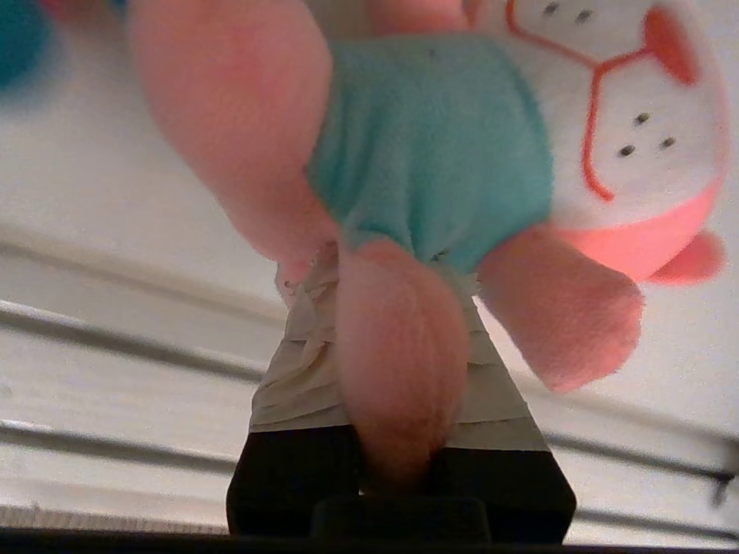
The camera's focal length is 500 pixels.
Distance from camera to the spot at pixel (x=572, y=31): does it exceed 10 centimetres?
Yes
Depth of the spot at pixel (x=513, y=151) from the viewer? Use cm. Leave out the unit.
14.2
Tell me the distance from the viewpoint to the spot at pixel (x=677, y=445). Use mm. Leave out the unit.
368
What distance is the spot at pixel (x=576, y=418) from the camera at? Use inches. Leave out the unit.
13.1
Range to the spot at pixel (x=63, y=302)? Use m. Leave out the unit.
0.194
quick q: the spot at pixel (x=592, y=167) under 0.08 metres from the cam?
No
